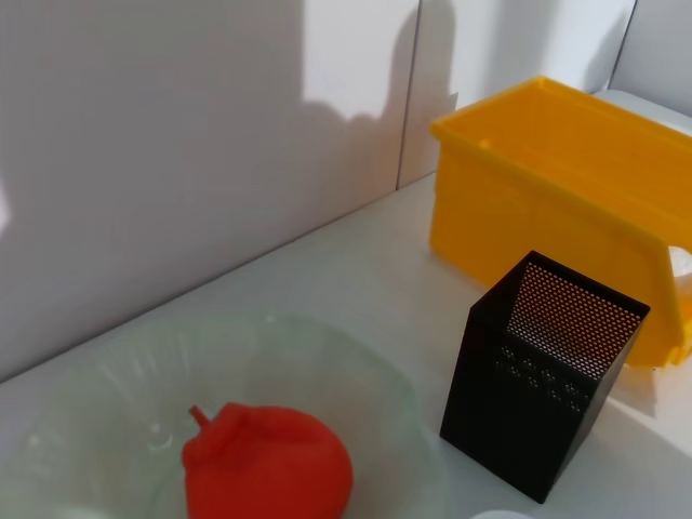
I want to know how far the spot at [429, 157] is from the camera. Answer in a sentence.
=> The z-distance from the camera to the spot at [429, 157] is 64.4 cm.
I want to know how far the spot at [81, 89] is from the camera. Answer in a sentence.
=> The z-distance from the camera to the spot at [81, 89] is 36.5 cm.
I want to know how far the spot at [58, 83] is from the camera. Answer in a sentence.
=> The z-distance from the camera to the spot at [58, 83] is 35.5 cm.
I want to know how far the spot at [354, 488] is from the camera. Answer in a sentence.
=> The z-distance from the camera to the spot at [354, 488] is 37.2 cm.
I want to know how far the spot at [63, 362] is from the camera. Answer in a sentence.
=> The z-distance from the camera to the spot at [63, 362] is 44.1 cm.
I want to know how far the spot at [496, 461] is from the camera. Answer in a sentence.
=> The z-distance from the camera to the spot at [496, 461] is 38.7 cm.
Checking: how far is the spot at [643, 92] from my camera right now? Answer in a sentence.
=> The range from the camera to the spot at [643, 92] is 83.7 cm.
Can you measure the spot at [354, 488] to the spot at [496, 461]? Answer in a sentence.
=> The real-world distance between the spot at [354, 488] and the spot at [496, 461] is approximately 8.6 cm.
